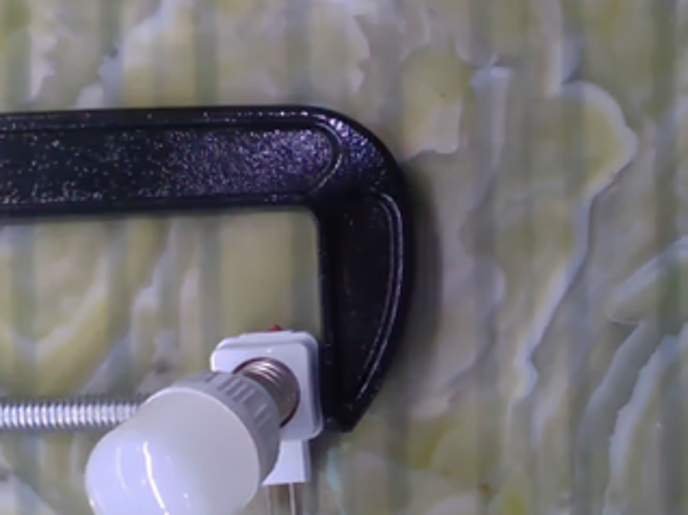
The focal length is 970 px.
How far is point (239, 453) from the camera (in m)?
0.319
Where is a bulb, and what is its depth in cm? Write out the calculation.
Pixel: (182, 461)
Edges: (137, 412), (237, 511)
Apparent size = sqrt((237 - 137)^2 + (511 - 412)^2) = 141 px
Actual size ≈ 4.6 cm
Depth = focal length * actual size / apparent size = 970 * 4.6 / 141 = 31.6 cm
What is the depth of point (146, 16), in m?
0.421
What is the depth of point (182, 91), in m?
0.422
